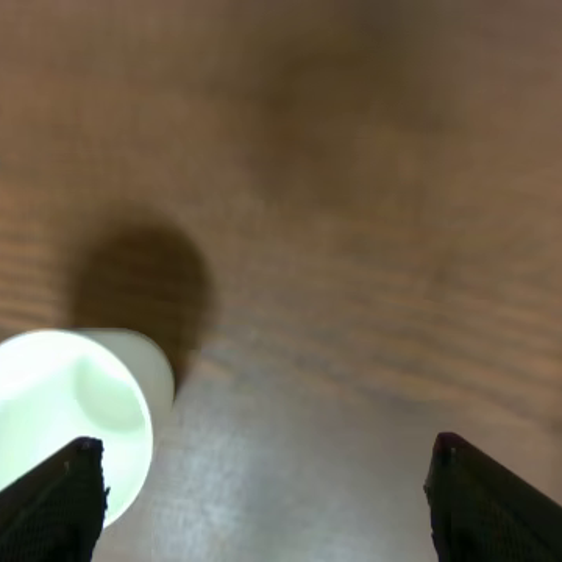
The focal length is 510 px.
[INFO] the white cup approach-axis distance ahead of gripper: 5.1 inches
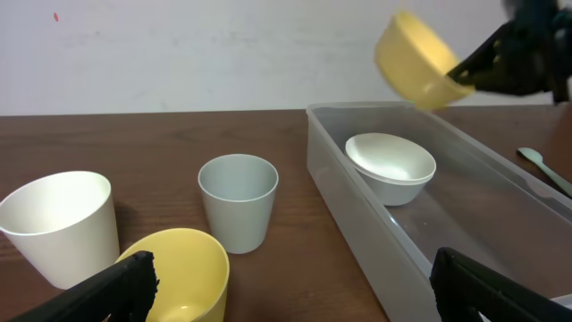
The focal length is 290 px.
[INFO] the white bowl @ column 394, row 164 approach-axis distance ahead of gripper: 12.0 inches
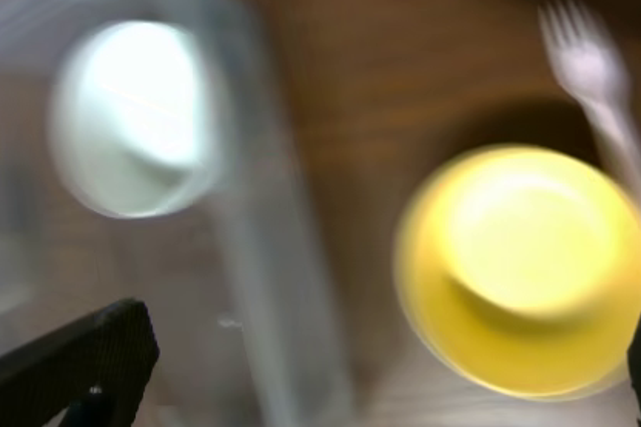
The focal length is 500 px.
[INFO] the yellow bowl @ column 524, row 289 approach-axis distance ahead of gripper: 5.9 inches
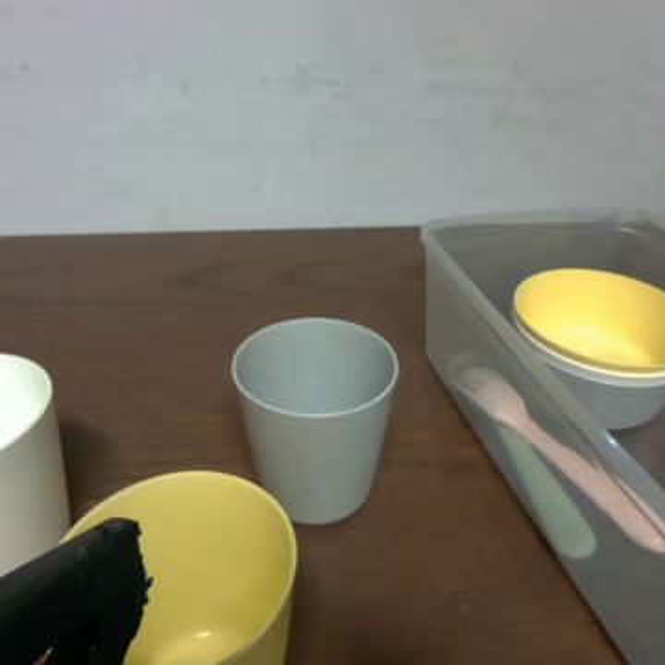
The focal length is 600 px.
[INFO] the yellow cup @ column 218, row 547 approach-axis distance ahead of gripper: 4.0 inches
